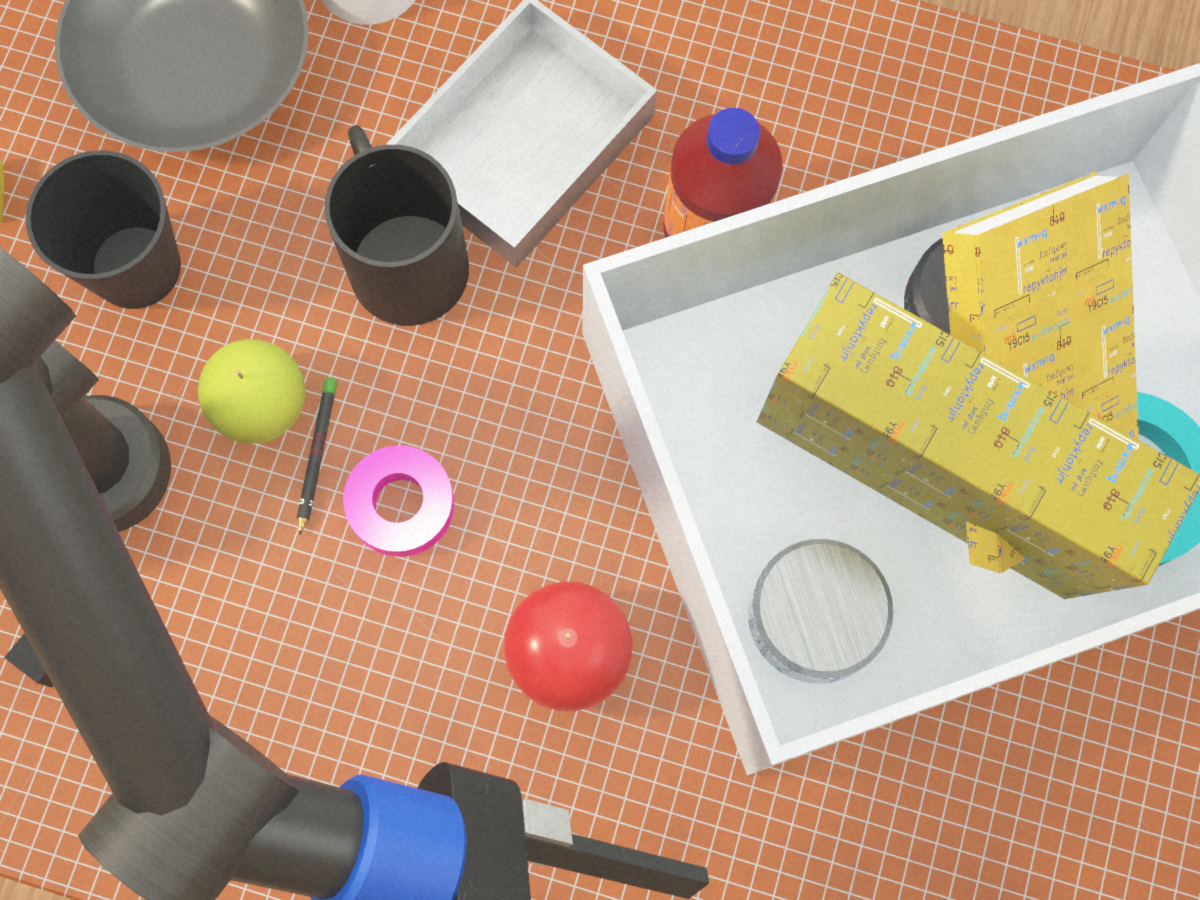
Question: Where along the depth axis is the bowl located at 179,66, counting from the camera?
Answer: 102.5 cm

Question: The mug located at 398,225 or the point at 1071,333: which one is farther away from the camera?
Answer: The mug located at 398,225

Question: Which of these is closer to the viewer: the point at 318,58 or the bottle located at 720,170?
Answer: The bottle located at 720,170

Question: Estimate the camera's range to the point at 100,221.
Answer: 97.5 cm

